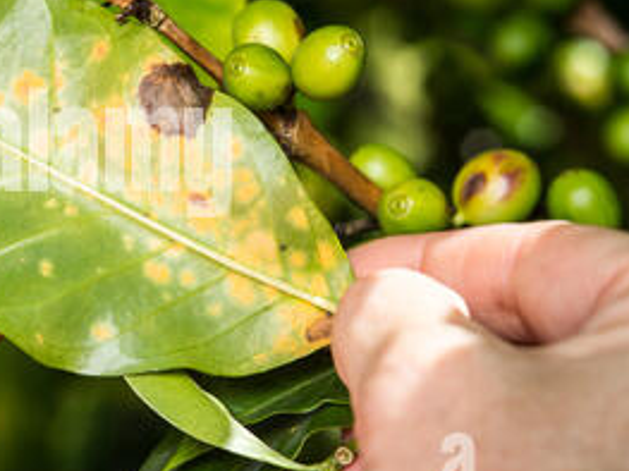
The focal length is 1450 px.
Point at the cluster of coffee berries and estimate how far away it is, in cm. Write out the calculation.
Location: (484, 192)
Edge pixels: (350, 158), (618, 199)
Size in pixels = √((618 − 350)² + (199 − 158)²) = 271 px
Real size ≈ 4.6 cm
Depth = focal length × real size ÷ size in pixels = 1450 × 4.6 ÷ 271 = 24.6 cm
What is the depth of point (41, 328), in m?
0.231
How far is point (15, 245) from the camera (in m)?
0.232
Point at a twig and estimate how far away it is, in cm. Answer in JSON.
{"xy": [204, 58], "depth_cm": 23.8}
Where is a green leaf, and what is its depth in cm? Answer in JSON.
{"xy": [27, 175], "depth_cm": 23.4}
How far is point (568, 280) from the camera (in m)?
0.218
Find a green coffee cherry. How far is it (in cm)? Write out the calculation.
Location: (496, 187)
Edge pixels: (455, 204), (539, 170)
Size in pixels = √((539 − 455)² + (204 − 170)²) = 91 px
Real size ≈ 1.5 cm
Depth = focal length × real size ÷ size in pixels = 1450 × 1.5 ÷ 91 = 23.9 cm
